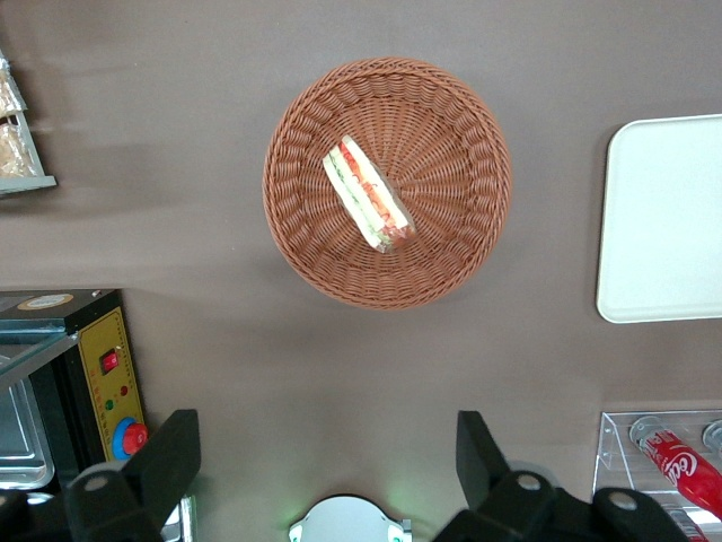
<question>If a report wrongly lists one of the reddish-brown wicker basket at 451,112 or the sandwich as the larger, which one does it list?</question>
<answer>the sandwich</answer>
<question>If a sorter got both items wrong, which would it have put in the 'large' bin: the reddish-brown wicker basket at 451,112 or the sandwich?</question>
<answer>the sandwich</answer>
